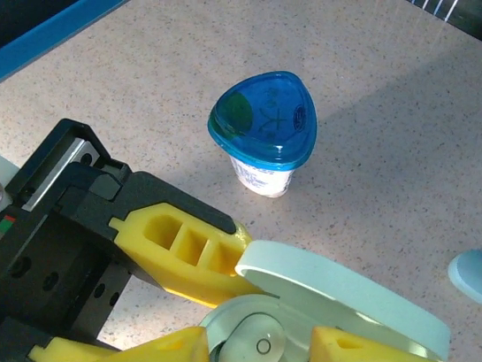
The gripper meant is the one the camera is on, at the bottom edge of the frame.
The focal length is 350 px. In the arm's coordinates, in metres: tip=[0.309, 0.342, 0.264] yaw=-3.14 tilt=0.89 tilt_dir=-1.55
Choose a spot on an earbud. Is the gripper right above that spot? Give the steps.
Earbud: at (250, 353)
Going straight down, the gripper lands at: (259, 347)
Error right in the image ≈ -0.003 m
Error up in the image ≈ -0.002 m
Image right, in the arm's axes = (cos(yaw), sin(yaw)) = (cos(-3.14), sin(-3.14)) = (-1.000, -0.002)
Image up, in the arm's axes = (-sin(yaw), cos(yaw)) = (0.002, -1.000)
Move = error right * image right + error up * image up = -0.003 * (-1.000, -0.002) + (-0.002) * (0.002, -1.000) = (0.003, 0.002) m
Goal = tip + move = (0.309, 0.342) + (0.003, 0.002) = (0.312, 0.344) m
Length of the move = sqrt(0.003^2 + 0.002^2) = 0.004 m
Lined up (within 0.02 m)? 0.004 < 0.02, so yes
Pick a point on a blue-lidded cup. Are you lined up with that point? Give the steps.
Blue-lidded cup: at (263, 121)
Going straight down, the gripper lands at: (259, 347)
Error right in the image ≈ 0.002 m
Error up in the image ≈ 0.199 m
Image right, in the arm's axes = (cos(yaw), sin(yaw)) = (cos(-3.14), sin(-3.14)) = (-1.000, -0.002)
Image up, in the arm's axes = (-sin(yaw), cos(yaw)) = (0.002, -1.000)
Move = error right * image right + error up * image up = 0.002 * (-1.000, -0.002) + 0.199 * (0.002, -1.000) = (-0.002, -0.199) m
Goal = tip + move = (0.309, 0.342) + (-0.002, -0.199) = (0.307, 0.143) m
Length of the move = sqrt((-0.002)^2 + (-0.199)^2) = 0.199 m
Lined up (within 0.02 m)? 0.199 >= 0.02, so no
